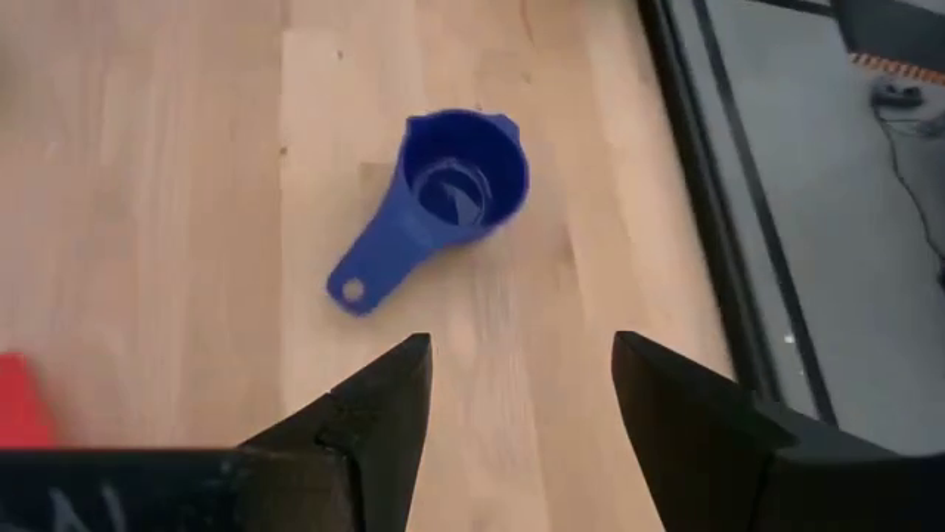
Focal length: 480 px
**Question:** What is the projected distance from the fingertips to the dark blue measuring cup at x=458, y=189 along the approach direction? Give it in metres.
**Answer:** Approximately 0.206 m.

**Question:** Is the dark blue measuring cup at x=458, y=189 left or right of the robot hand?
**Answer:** Left, that's it.

